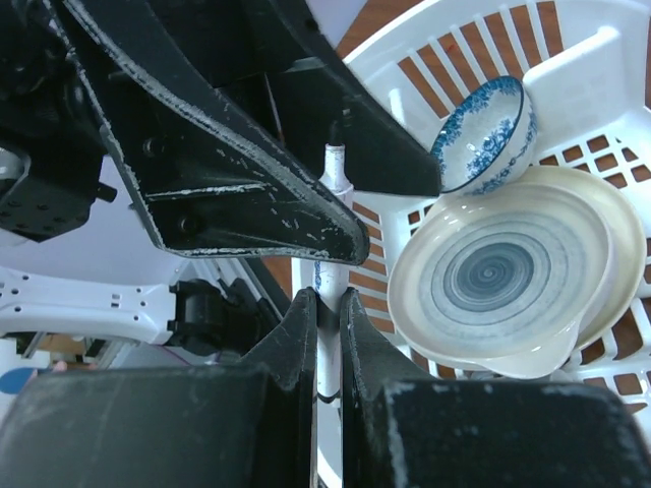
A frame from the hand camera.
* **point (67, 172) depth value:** 219 millimetres.
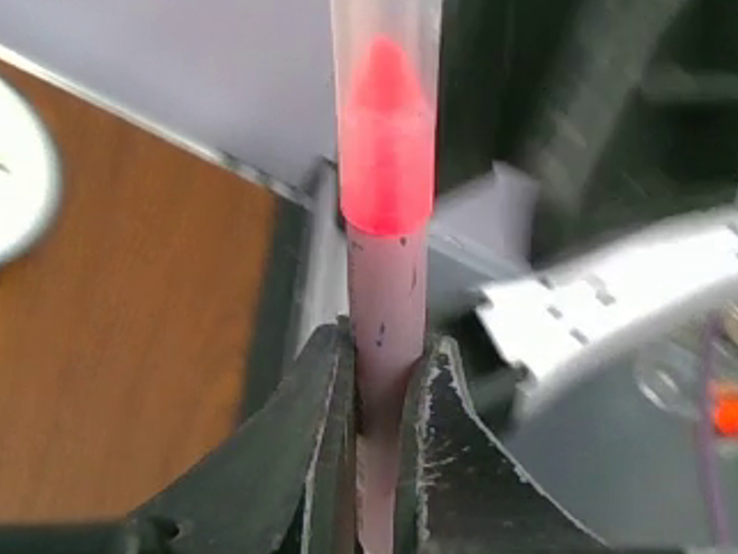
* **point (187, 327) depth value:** 577 millimetres.
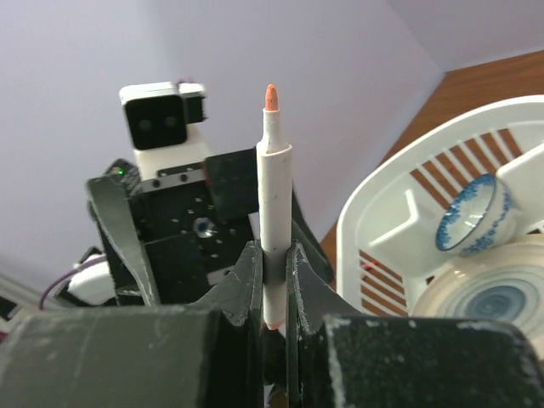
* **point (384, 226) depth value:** 543 millimetres.
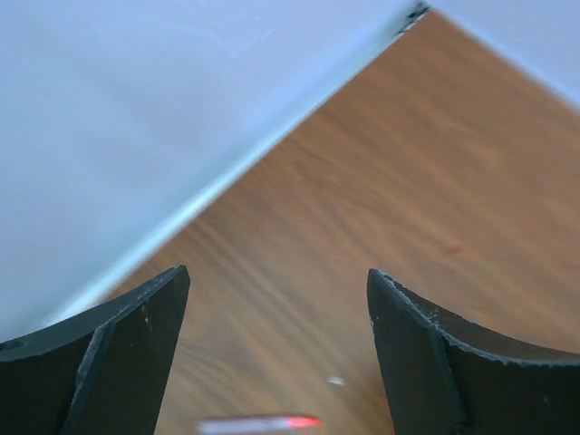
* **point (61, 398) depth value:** 67 millimetres.
